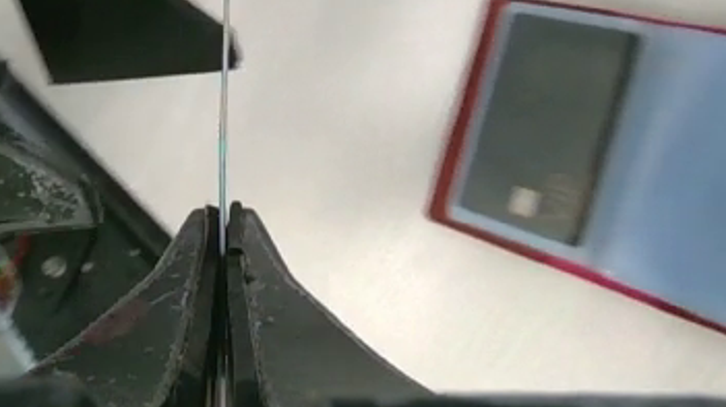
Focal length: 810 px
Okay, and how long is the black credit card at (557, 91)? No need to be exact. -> 0.09 m
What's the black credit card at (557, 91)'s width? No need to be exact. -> 0.05 m
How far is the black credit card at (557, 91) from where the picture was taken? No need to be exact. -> 0.32 m
